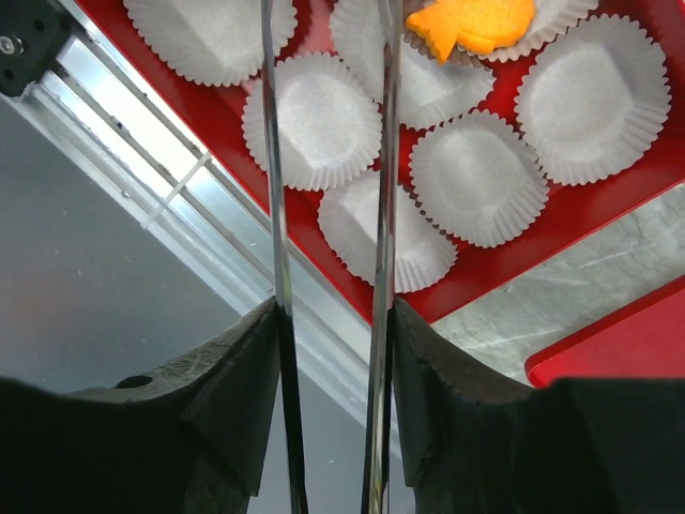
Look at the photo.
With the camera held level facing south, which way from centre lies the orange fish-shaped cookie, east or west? west
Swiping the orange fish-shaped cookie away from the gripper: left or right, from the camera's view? right
